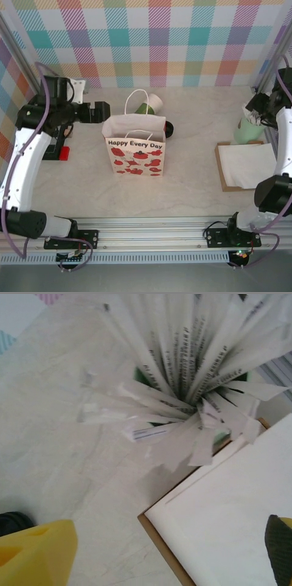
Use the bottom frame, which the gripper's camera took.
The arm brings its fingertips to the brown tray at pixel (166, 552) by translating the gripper 0.4 cm left, 19.6 cm down and 14.8 cm forward.
